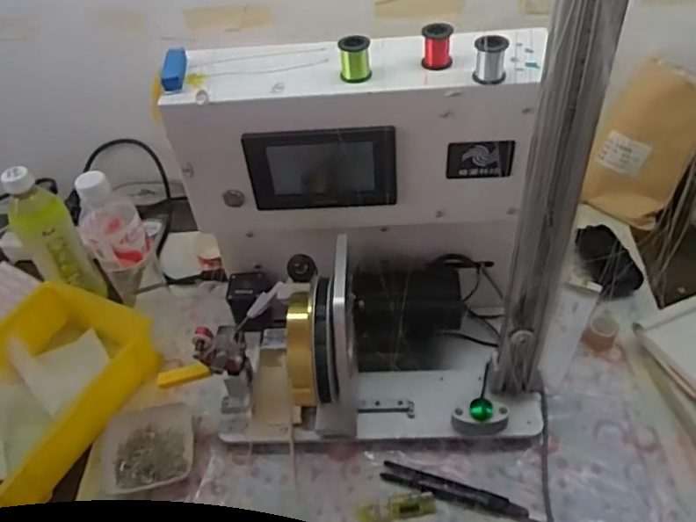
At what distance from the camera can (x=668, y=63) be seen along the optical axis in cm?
78.2

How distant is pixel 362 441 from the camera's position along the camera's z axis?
0.643 metres

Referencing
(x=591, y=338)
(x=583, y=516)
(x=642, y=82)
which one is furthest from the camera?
(x=642, y=82)

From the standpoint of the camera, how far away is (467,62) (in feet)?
1.710

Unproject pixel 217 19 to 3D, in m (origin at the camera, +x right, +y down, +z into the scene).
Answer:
(-0.169, -0.313, 0.784)

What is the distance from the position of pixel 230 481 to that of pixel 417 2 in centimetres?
59.7

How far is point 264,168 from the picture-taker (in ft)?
1.842

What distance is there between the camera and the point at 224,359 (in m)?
0.589

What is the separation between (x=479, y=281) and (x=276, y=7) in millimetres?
428

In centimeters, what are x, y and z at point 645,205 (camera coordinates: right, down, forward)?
(41.1, -7.7, 83.4)

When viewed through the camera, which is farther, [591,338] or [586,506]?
[591,338]

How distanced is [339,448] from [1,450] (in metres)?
0.369

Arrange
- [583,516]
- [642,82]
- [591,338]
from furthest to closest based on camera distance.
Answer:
[642,82] → [591,338] → [583,516]

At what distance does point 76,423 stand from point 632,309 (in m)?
0.670

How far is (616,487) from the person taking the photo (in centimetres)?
60.3

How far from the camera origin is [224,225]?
2.132 feet

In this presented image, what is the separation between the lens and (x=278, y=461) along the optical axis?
2.142 feet

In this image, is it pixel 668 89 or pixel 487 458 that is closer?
pixel 487 458

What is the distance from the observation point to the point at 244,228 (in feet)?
2.166

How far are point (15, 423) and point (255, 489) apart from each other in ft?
0.927

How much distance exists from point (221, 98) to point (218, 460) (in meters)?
0.379

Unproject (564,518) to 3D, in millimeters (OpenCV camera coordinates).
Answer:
(209, 249, 583)

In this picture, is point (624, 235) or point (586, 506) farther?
point (624, 235)
